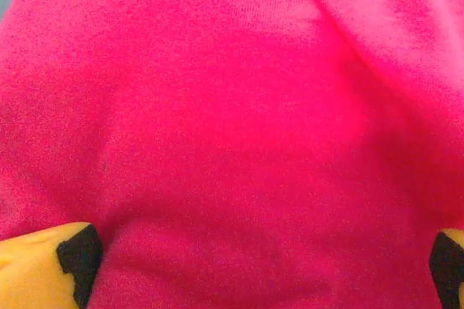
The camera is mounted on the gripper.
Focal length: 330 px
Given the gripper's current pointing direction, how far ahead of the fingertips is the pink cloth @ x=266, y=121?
Looking down the gripper's axis, the fingertips are behind the pink cloth @ x=266, y=121 by 0.023 m.

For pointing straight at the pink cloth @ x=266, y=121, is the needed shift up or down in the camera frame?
Judging by the wrist camera, the tool tip reaches alignment with the pink cloth @ x=266, y=121 by moving up.

